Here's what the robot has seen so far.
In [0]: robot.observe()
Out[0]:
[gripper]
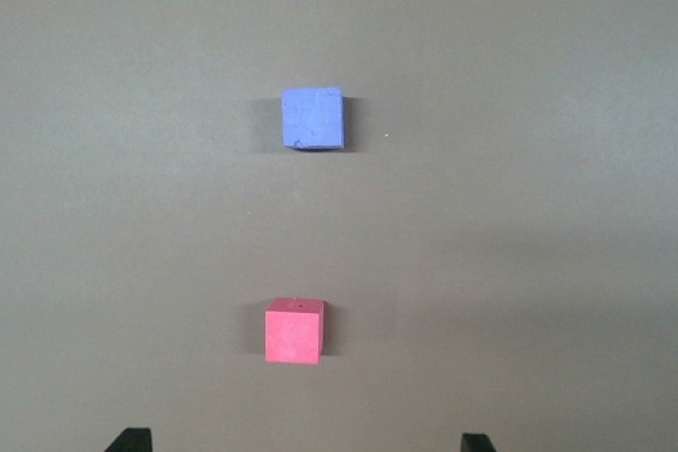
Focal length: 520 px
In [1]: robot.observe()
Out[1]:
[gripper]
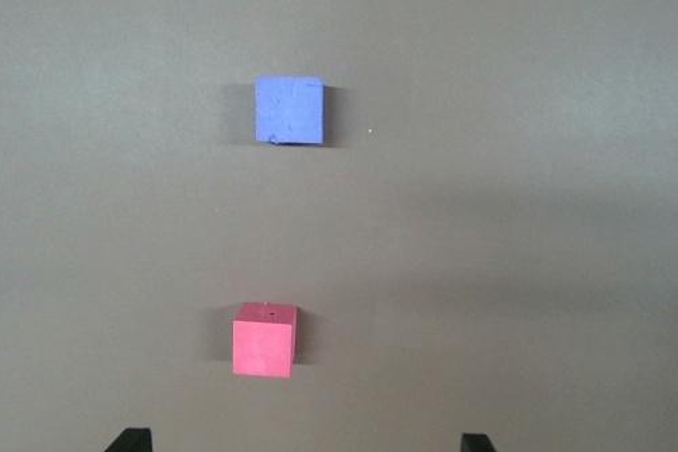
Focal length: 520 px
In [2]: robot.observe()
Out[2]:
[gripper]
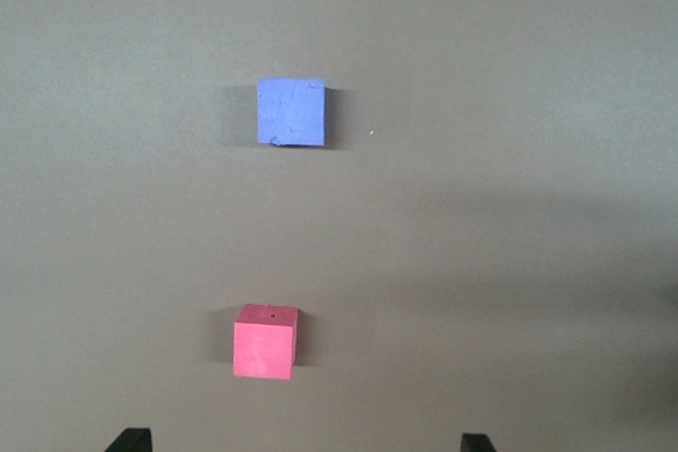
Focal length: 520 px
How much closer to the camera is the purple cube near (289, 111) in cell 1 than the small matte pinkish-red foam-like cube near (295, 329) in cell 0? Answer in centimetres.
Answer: 9.6
